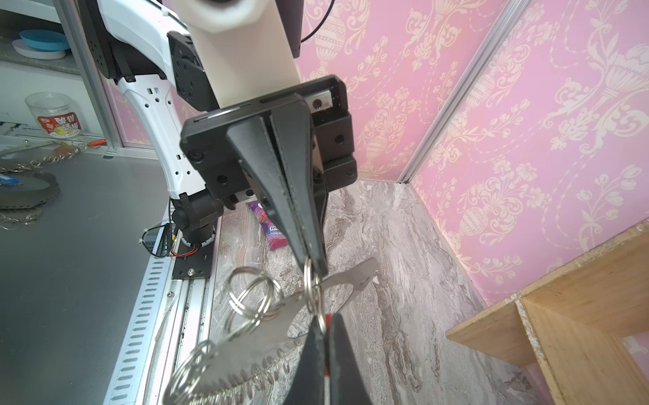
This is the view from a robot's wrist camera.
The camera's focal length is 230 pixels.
Q: Is pixel <178, 180> more in the foreground than pixel <504, 20>?
A: yes
Q: What is the distance between the camera and pixel <253, 224>, in millimetres?
A: approximately 607 mm
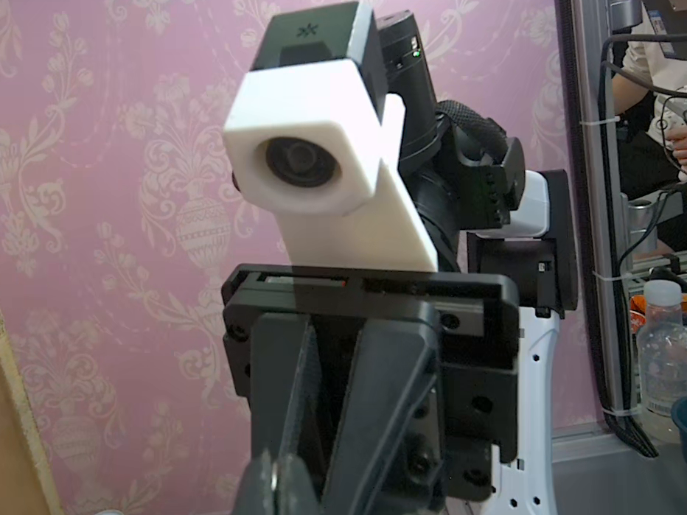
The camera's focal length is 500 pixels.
Q: Is pixel <195, 155> more in the foreground than pixel <541, 396>?
A: no
Q: What is the distance between the camera and pixel <597, 385>, in millimetres?
A: approximately 801 mm
